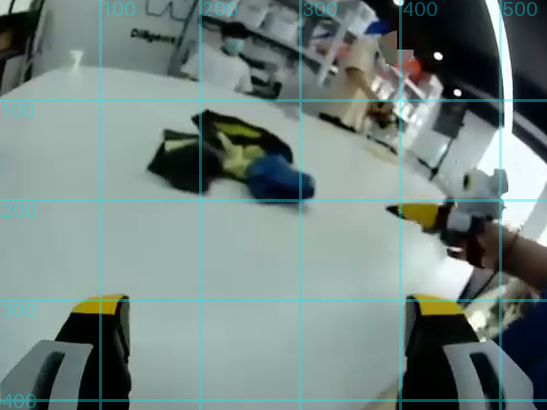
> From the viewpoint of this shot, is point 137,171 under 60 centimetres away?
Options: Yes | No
Yes
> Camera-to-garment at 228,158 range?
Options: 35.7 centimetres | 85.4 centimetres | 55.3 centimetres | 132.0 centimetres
35.7 centimetres
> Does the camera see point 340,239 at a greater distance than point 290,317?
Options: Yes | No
Yes
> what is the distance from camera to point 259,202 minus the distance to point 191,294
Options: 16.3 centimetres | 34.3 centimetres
16.3 centimetres
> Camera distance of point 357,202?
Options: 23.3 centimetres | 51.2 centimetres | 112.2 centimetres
51.2 centimetres
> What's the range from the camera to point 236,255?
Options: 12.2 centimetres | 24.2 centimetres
24.2 centimetres
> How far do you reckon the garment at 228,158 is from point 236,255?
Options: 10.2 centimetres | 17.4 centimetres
17.4 centimetres
